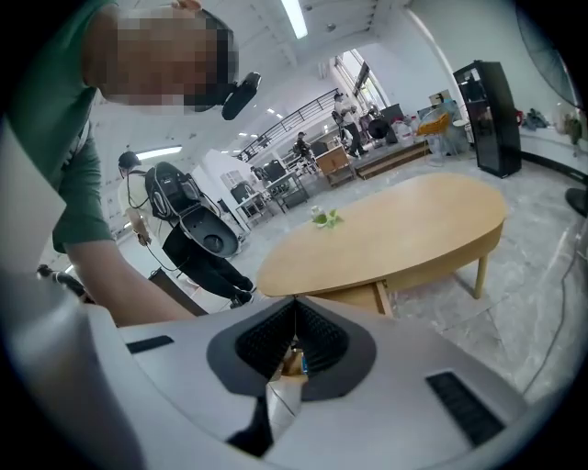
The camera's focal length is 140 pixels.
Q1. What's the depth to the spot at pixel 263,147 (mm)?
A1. 5548 millimetres

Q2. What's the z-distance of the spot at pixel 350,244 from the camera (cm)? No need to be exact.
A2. 44 centimetres

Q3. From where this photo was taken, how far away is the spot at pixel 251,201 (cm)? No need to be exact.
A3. 380 centimetres

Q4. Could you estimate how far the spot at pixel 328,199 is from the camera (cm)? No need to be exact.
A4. 257 centimetres

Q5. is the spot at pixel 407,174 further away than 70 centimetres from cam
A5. Yes

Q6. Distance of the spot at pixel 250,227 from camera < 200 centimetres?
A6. No

